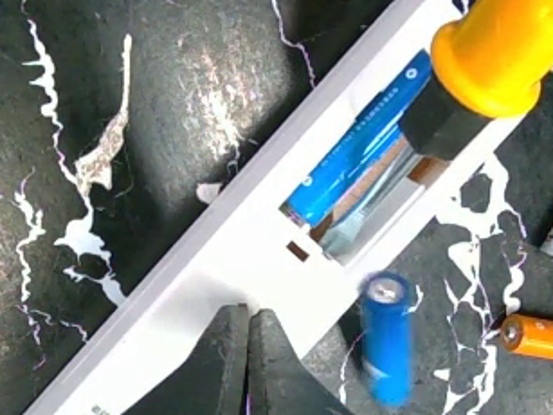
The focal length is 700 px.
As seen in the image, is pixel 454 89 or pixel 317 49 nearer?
pixel 454 89

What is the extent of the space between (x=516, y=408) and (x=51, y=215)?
5.47 inches

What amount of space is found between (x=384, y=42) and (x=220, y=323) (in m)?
0.067

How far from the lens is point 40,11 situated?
5.80 inches

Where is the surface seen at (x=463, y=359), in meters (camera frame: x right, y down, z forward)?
(0.051, 0.042, 0.193)

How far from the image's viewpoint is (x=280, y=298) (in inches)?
6.08

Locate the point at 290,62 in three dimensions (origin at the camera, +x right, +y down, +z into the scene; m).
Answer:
(0.003, -0.033, 0.163)

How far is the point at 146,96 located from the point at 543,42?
8.8 centimetres

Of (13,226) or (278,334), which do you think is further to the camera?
(13,226)

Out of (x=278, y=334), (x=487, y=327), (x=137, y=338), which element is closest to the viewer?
(x=278, y=334)

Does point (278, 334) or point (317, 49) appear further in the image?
point (317, 49)

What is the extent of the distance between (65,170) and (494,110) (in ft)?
0.307

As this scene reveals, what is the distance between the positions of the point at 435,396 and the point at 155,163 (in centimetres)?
10.0

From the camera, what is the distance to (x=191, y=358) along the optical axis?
0.359 feet

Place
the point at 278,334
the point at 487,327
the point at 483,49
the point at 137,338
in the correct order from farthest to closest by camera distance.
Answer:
the point at 487,327
the point at 137,338
the point at 278,334
the point at 483,49

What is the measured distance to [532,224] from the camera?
7.42 inches

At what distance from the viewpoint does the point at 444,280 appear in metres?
0.186

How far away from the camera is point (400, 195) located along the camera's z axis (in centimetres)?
15.6

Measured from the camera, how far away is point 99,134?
0.156 m

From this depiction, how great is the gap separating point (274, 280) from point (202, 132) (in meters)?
0.038

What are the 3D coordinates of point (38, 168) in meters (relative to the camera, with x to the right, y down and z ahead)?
(-0.053, -0.009, 0.154)

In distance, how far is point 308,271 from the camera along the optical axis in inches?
6.08

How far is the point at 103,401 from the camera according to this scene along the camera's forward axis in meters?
0.148
